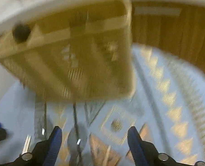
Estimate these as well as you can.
which nearer the spot at (x=129, y=21) vs the spot at (x=188, y=4): The spot at (x=129, y=21).
the spot at (x=59, y=62) depth estimate: 6.2 in.
nearest to cam (the spot at (x=22, y=135)|the spot at (x=17, y=43)): The spot at (x=17, y=43).
the spot at (x=139, y=164)-the spot at (x=110, y=162) closer to camera: The spot at (x=139, y=164).
3D distance between the spot at (x=129, y=21) and the spot at (x=188, y=4): 13.6 in.
